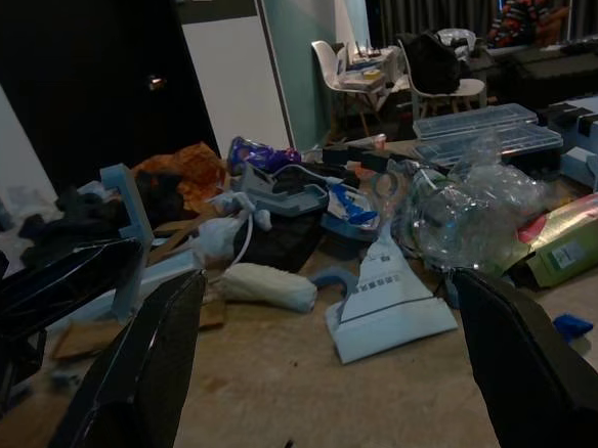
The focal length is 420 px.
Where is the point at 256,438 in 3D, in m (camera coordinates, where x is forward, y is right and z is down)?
(0.238, -0.024, 0.122)

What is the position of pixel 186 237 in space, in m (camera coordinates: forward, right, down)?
(0.466, -0.126, 0.015)

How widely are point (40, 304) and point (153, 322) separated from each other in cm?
16.3

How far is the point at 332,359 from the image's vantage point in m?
0.278

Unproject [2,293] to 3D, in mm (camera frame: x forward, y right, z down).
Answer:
(209, -149, 35)

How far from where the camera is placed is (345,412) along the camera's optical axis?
0.241m

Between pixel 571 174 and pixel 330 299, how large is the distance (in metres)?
0.303

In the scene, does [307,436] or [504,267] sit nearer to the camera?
[307,436]

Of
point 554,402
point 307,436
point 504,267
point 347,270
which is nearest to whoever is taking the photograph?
point 554,402

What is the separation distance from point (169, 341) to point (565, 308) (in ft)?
0.929

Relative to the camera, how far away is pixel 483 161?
32.8 centimetres

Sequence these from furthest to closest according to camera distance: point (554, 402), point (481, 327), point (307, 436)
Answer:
point (307, 436), point (481, 327), point (554, 402)

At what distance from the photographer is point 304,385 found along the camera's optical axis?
26.4cm

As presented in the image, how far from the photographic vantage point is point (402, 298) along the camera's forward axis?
0.292m

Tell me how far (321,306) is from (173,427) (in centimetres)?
25.3

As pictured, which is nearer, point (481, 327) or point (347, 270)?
point (481, 327)

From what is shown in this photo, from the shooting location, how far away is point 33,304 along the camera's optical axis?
20.5cm

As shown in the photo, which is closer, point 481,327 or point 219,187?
point 481,327

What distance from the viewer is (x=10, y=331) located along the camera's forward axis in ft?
0.672

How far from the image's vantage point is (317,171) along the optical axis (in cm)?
50.8

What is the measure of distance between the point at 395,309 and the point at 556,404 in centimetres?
22.5

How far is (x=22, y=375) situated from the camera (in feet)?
0.713

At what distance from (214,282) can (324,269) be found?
106 millimetres
